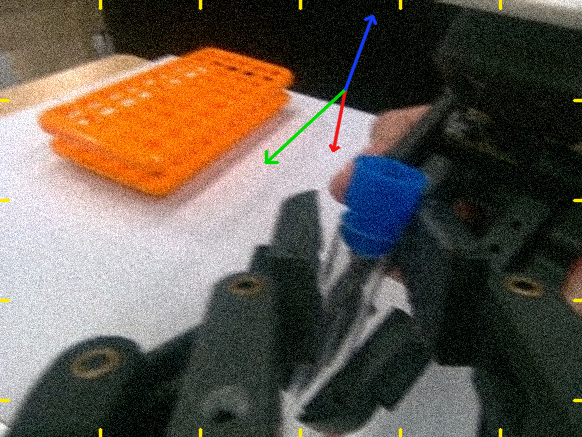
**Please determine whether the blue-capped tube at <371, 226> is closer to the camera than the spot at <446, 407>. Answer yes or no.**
Yes

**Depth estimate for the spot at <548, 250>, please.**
Roughly 0.102 m

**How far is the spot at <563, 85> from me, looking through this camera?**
Roughly 0.100 m

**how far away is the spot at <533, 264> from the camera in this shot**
Roughly 0.102 m

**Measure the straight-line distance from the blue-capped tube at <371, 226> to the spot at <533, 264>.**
Roughly 0.048 m

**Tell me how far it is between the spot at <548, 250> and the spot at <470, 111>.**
Roughly 0.062 m

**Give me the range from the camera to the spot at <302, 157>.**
Roughly 0.409 m

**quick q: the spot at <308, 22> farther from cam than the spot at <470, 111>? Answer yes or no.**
Yes

